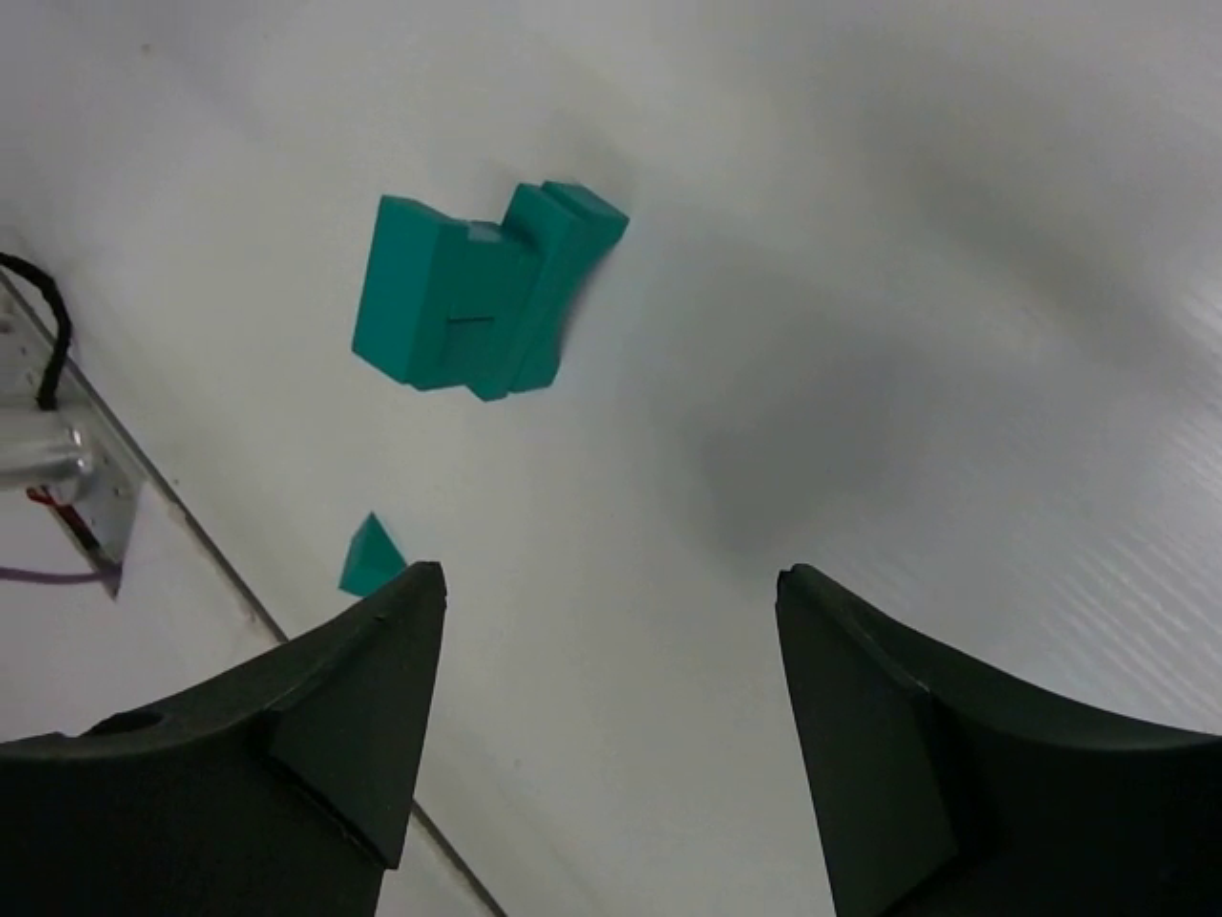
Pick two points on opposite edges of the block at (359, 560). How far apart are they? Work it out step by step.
Actual size ~ 3.1 cm
Edges: (341, 574), (392, 537)
Size in pixels = sqrt((392 - 341)**2 + (574 - 537)**2) = 63 px
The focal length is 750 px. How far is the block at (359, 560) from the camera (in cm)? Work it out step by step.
Depth = focal length * actual size / size in pixels = 750 * 3.1 / 63 = 36.9 cm
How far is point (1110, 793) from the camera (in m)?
0.050
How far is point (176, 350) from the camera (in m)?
0.450
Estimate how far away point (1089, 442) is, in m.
0.211
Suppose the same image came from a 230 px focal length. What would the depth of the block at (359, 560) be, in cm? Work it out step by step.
Depth = focal length * actual size / size in pixels = 230 * 3.1 / 63 = 11.3 cm
